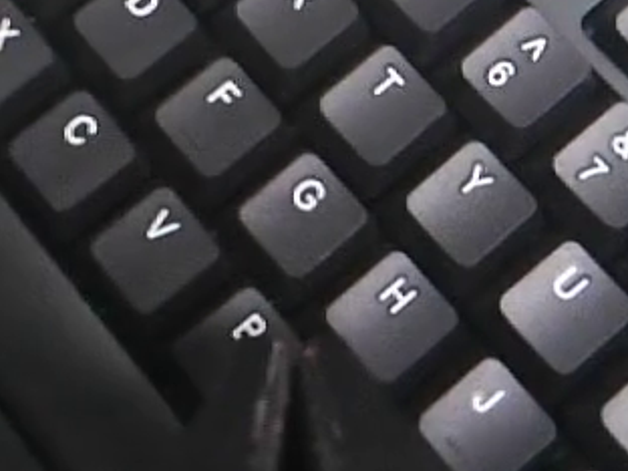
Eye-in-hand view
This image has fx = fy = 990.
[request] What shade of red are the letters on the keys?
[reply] The letters on the keys are white, not red.
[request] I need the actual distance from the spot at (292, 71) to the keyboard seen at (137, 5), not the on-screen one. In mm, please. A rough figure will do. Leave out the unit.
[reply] 25
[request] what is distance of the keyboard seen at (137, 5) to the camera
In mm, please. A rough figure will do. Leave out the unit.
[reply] 145
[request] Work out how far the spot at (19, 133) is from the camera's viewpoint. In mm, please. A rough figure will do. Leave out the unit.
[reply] 143
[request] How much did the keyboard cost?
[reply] Can't tell from the photo.
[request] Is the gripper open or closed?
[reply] The gripper looks closed or nearly closed, with its tips close together.
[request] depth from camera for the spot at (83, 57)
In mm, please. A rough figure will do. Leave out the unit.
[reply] 145
